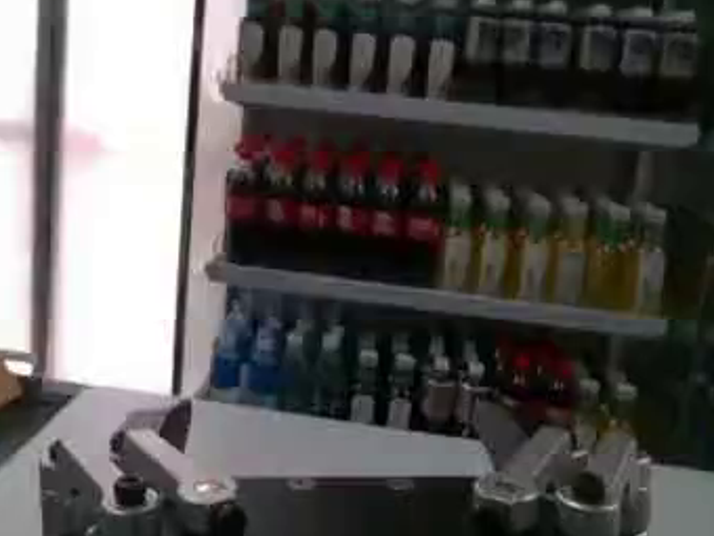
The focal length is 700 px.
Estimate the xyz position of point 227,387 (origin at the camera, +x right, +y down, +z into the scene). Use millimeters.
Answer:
(-273, 250, 1441)

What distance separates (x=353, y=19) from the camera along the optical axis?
133.6 centimetres

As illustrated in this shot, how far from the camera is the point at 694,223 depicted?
130.9 cm

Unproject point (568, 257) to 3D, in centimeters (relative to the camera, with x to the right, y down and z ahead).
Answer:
(39.8, -2.1, 136.1)

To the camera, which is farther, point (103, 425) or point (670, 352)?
point (670, 352)

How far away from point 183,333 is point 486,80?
760mm

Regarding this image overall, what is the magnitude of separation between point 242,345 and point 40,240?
3.159 ft

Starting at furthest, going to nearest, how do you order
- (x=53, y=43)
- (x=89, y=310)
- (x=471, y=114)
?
(x=89, y=310)
(x=53, y=43)
(x=471, y=114)

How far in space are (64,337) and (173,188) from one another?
2.014 ft

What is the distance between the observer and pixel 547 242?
136.6 centimetres

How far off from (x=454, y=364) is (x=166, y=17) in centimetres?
128.0

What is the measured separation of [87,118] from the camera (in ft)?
6.58

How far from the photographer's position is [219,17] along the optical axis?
4.192 feet

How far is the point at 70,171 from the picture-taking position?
2.04m

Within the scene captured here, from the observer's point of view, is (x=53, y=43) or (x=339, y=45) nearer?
(x=339, y=45)

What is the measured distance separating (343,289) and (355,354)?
18.0cm

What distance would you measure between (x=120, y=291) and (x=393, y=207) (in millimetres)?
1123

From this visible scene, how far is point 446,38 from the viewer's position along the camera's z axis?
1.32 m

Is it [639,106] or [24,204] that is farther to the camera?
[24,204]

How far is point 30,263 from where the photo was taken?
2.10 m

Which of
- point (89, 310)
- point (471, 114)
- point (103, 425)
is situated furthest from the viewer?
point (89, 310)

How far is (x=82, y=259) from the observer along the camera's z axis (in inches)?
82.53

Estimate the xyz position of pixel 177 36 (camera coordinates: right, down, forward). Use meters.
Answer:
(-0.524, -0.670, 1.949)
